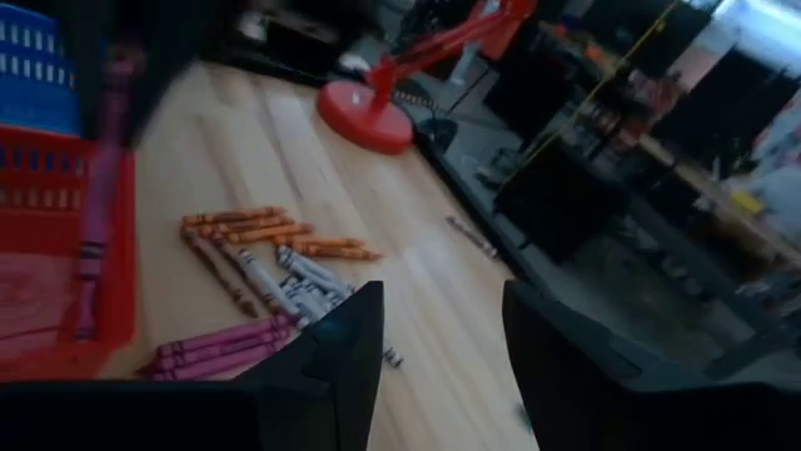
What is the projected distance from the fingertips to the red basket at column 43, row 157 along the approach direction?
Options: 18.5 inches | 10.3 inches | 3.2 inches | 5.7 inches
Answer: 5.7 inches
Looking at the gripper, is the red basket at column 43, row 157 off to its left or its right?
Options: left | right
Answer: left
